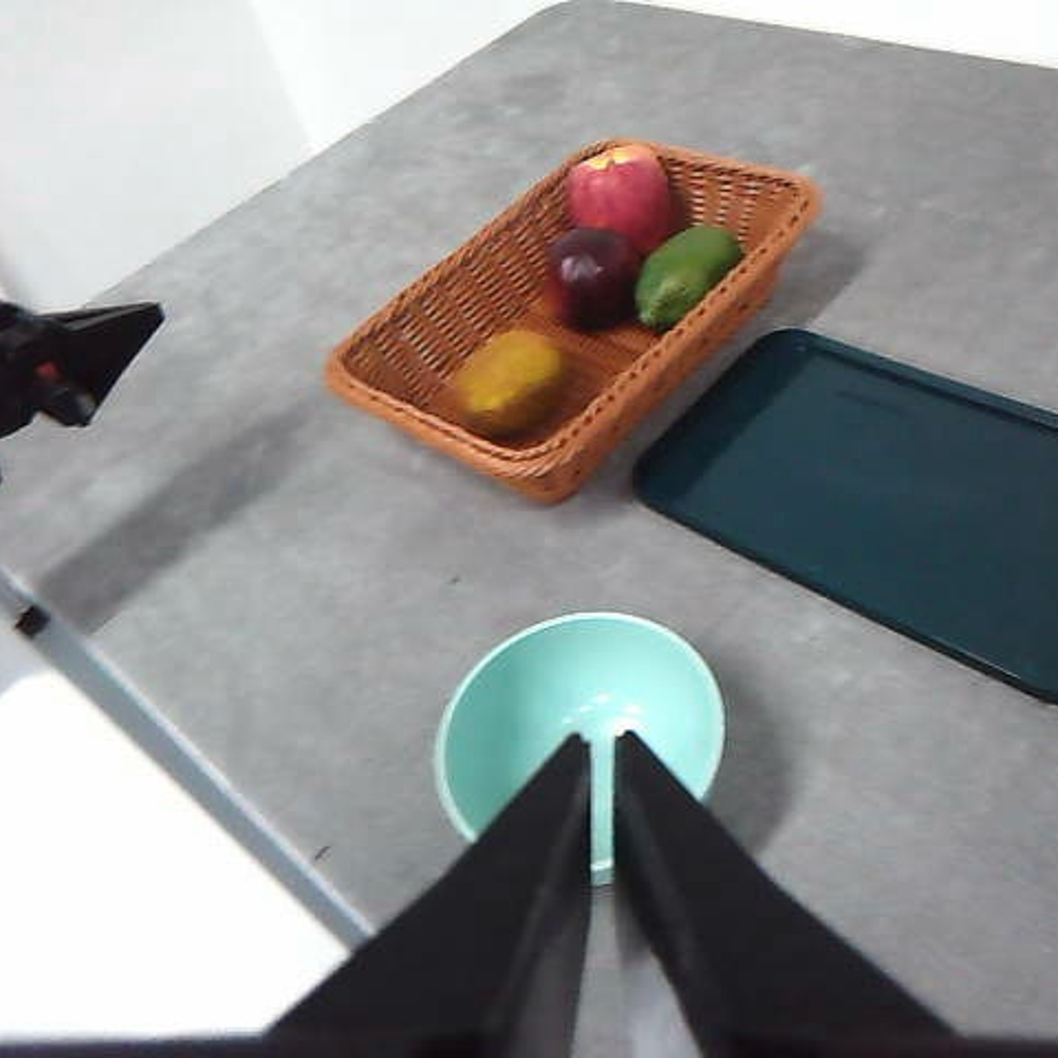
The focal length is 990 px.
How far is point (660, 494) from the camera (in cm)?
55.6
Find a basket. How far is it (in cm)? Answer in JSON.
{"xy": [391, 369], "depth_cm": 61.9}
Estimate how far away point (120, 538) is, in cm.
61.9
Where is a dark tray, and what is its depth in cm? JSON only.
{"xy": [1012, 534], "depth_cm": 49.4}
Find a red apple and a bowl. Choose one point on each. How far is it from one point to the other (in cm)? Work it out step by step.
Red apple: at (616, 188), depth ≈ 63.8 cm
Bowl: at (602, 677), depth ≈ 45.0 cm
Difference across the image ≈ 28.6 cm
Depth difference = 63.8 - 45.0 = 18.8 cm
Straight-line distance = √(difference across the image² + depth difference²) = √(28.6² + 18.8²) = 34.2 cm
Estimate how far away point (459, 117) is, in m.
0.906
